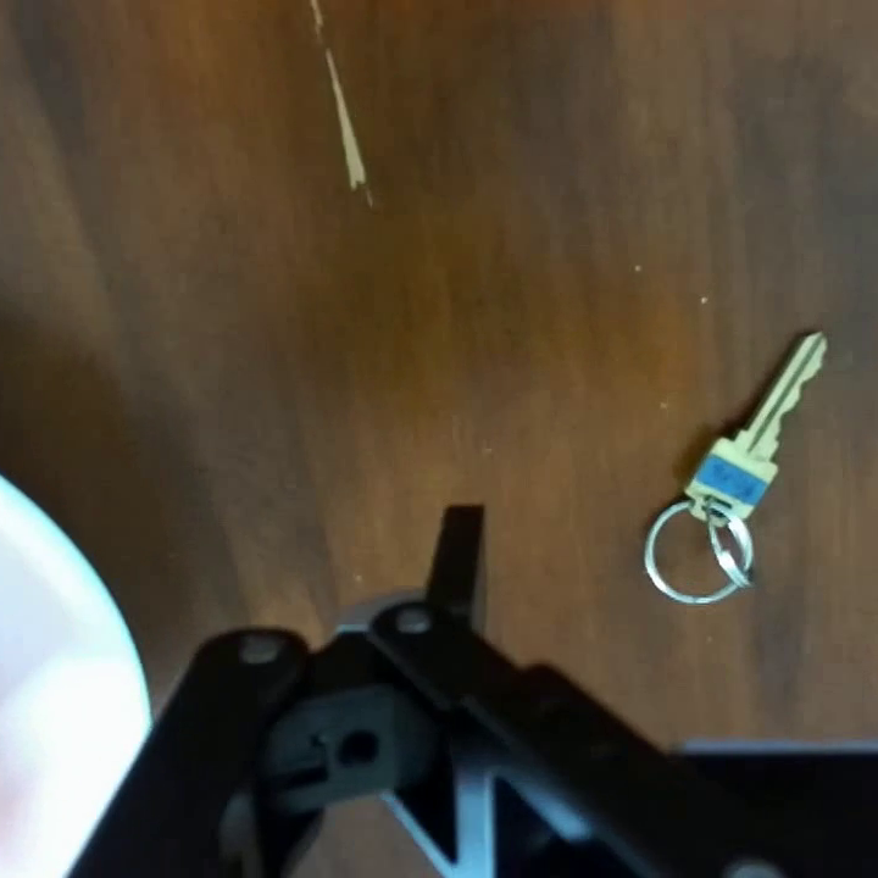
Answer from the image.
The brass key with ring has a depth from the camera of 8.3 inches.
